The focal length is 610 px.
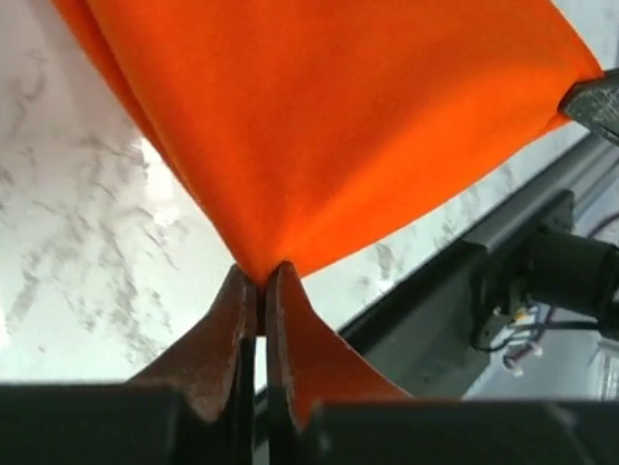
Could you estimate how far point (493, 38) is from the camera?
0.724 feet

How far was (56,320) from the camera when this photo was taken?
0.656 feet

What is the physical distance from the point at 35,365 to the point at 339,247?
0.110m

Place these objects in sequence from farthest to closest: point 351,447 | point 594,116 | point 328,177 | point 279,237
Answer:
point 594,116, point 328,177, point 279,237, point 351,447

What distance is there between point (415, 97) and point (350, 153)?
36mm

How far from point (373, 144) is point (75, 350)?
123mm

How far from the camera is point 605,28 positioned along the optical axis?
23.73 inches

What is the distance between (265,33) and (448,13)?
0.075 m

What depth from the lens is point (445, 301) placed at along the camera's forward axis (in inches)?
17.09

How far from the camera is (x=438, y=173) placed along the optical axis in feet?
0.663

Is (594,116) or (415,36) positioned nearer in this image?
(415,36)

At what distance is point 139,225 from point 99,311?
1.31 inches

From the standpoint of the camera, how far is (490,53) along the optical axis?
0.708 ft

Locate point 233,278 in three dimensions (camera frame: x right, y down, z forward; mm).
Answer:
(-16, 9, 127)

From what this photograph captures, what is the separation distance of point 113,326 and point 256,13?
0.121m

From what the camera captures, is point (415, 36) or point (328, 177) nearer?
point (328, 177)

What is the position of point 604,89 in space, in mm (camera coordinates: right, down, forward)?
(116, -56, 245)

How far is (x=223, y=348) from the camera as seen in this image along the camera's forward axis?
0.297ft

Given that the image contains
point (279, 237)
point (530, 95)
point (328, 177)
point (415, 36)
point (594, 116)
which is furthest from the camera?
point (594, 116)

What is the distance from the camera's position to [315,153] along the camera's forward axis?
6.53 inches

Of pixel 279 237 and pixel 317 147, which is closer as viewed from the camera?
pixel 279 237

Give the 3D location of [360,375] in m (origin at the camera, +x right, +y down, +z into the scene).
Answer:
(0.007, 0.019, 0.082)

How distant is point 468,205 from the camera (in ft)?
1.435
